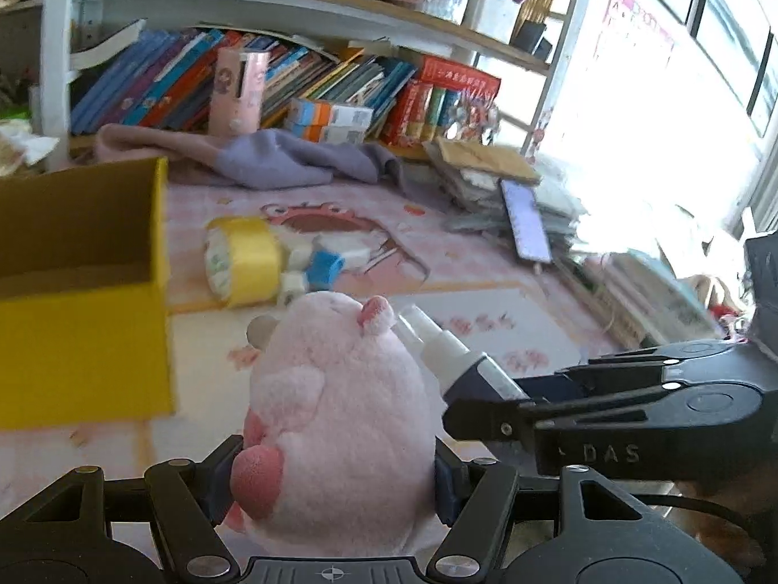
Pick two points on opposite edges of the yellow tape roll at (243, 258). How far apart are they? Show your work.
True span: about 7.9 cm
Opposite edges: (240, 217), (247, 304)
Apparent span = sqrt((247 - 240)^2 + (304 - 217)^2) = 87 px
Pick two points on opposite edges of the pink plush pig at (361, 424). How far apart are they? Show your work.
True span: about 5.4 cm
Opposite edges: (245, 424), (431, 424)
Apparent span = 431 - 245 = 186 px
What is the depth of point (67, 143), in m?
0.527
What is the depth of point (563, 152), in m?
1.209
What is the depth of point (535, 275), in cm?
59.8
